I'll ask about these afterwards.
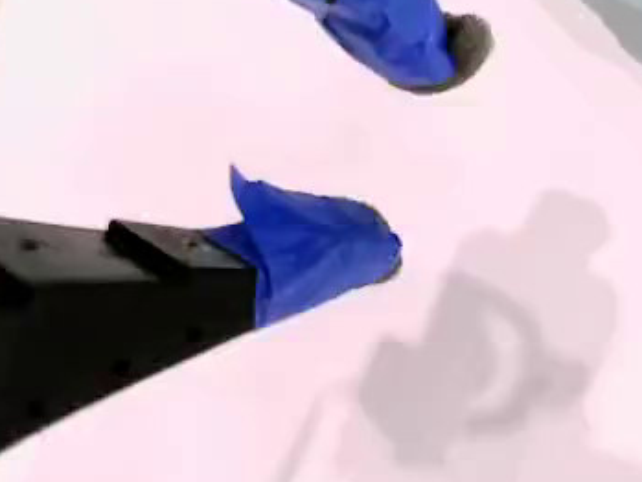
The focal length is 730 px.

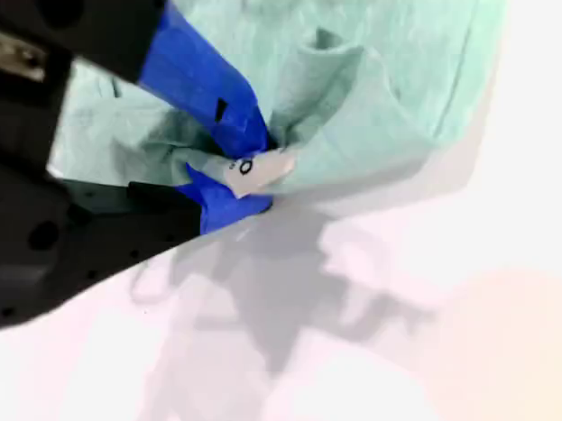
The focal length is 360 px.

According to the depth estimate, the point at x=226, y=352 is 15.8 centimetres from the camera.
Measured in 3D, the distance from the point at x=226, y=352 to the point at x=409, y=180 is 10.7 centimetres.
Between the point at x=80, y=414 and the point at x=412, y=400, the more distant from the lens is the point at x=80, y=414.
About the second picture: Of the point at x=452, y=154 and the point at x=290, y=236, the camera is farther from the point at x=290, y=236.
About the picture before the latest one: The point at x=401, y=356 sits 18.1 centimetres from the camera.
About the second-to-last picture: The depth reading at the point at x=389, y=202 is 18.2 centimetres.
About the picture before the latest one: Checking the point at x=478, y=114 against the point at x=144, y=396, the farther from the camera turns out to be the point at x=144, y=396.
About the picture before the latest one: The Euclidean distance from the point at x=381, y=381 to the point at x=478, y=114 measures 7.1 centimetres.
